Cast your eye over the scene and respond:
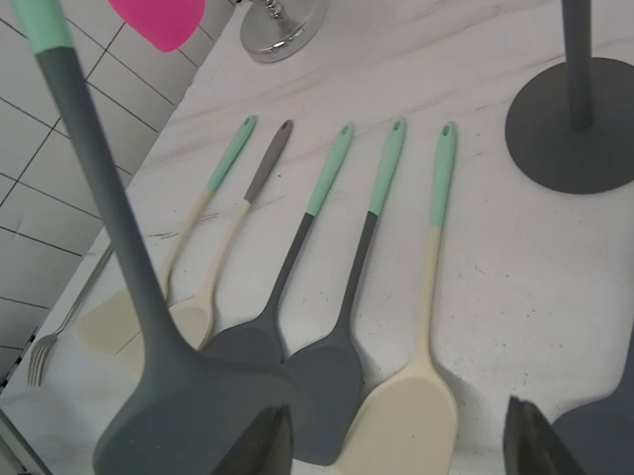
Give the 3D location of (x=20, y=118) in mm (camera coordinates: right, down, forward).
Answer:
(-403, -161, 662)

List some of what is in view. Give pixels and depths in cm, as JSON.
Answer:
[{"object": "fork", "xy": [42, 352], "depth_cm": 64.7}]

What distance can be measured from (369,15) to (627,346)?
48.3 centimetres

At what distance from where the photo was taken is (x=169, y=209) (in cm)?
63.4

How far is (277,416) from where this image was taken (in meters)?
0.096

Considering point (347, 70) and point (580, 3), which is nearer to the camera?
point (580, 3)

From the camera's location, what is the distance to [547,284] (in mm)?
330

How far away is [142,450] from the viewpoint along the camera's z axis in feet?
0.656

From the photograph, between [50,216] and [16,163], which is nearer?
[16,163]

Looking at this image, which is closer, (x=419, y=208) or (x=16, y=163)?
(x=419, y=208)

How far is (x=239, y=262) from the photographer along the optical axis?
1.725 ft

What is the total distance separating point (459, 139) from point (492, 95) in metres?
0.058

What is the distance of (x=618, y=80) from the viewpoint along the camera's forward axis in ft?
1.125

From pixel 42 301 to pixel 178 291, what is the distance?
1.025 ft

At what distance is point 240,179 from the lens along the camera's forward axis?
57.9cm

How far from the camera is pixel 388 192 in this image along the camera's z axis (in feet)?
1.462

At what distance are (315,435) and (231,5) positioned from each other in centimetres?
76.6

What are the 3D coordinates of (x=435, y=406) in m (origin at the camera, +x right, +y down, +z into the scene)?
(0.094, 0.121, 0.335)
